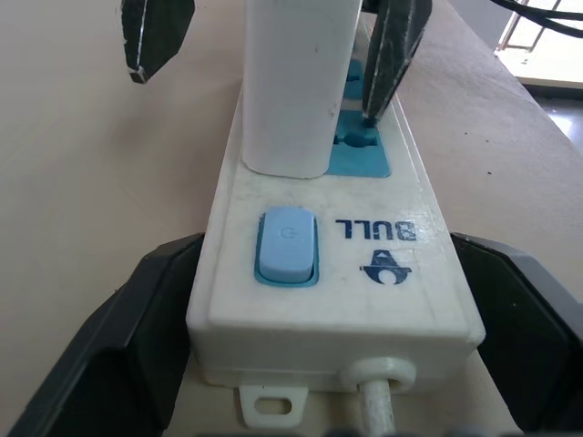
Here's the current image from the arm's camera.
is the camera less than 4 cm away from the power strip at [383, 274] nope
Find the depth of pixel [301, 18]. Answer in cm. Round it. about 7 cm
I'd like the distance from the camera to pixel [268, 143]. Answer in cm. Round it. about 9 cm
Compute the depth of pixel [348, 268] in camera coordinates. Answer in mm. about 75 mm
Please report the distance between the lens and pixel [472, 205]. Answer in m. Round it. about 0.13 m
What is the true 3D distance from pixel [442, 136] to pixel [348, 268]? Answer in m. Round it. about 0.12 m
